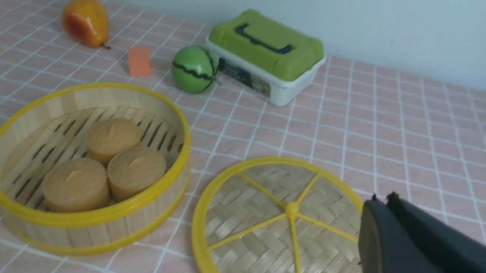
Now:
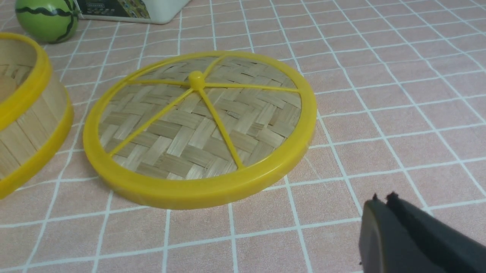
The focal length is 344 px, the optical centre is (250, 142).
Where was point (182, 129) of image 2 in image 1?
[267, 252]
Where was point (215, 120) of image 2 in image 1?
[294, 254]
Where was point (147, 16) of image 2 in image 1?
[268, 96]
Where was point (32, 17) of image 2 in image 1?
[184, 75]
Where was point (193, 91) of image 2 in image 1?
[285, 217]
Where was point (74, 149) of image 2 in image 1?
[182, 220]
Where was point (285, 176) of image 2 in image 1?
out of view
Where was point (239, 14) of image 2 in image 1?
[343, 121]
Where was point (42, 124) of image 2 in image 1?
[169, 198]
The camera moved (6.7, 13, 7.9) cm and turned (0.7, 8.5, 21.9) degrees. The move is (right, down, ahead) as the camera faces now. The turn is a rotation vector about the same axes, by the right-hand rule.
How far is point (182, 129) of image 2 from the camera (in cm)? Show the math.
In image 1: (267, 252)
Lens distortion: small
With the camera's turn undone = (267, 252) rotated by (-0.7, -8.5, -21.9) degrees = (258, 251)
Parallax in y = 251 - 129 = 122 px
Pixels from centre = 251 - 142 = 109 px
Depth = (focal length * move down - pixels from centre * move ahead) / parallax = (344 * 13 - 109 * 7.9) / 122 = (4472 - 861.1) / 122 = 3610.9 / 122 = 29.6 cm
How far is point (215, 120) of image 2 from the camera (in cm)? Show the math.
In image 1: (294, 254)
Lens distortion: small
With the camera's turn undone = (294, 254) rotated by (-0.7, -8.5, -21.9) degrees = (283, 242)
Parallax in y = 242 - 120 = 122 px
Pixels from centre = 242 - 142 = 100 px
Depth = (focal length * move down - pixels from centre * move ahead) / parallax = (344 * 13 - 100 * 7.9) / 122 = (4472 - 790) / 122 = 3682 / 122 = 30.2 cm
